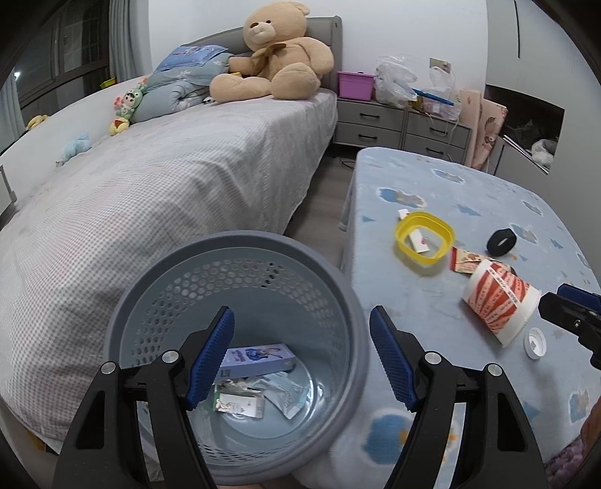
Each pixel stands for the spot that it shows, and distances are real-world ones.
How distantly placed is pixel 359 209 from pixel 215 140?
34.2 cm

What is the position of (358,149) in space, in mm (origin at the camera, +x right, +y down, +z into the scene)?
(416, -782, 1529)

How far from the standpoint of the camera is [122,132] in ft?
2.957

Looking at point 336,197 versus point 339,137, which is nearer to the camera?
point 336,197

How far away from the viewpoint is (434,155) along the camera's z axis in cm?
128.4

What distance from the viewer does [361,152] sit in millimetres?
512

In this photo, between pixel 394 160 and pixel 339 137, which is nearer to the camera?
pixel 394 160

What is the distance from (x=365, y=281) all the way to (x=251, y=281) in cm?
15.6

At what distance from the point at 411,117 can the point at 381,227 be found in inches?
52.92

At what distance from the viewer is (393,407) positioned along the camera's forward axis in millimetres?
148

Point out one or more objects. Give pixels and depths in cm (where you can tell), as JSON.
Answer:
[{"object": "teddy bear", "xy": [278, 52]}, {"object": "grey perforated trash basket", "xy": [349, 301], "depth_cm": 20.0}, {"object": "bed", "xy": [169, 180], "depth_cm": 31.3}, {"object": "white bottle cap", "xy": [535, 342]}]

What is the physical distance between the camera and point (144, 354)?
0.215m

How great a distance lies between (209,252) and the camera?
275mm

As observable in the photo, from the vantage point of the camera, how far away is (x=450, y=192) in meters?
0.389

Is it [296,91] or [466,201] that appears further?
[296,91]

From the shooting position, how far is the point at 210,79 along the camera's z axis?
3.428 ft

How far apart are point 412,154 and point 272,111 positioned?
1.510 feet

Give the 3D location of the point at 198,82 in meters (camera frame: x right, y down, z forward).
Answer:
(-0.646, -1.088, 1.031)
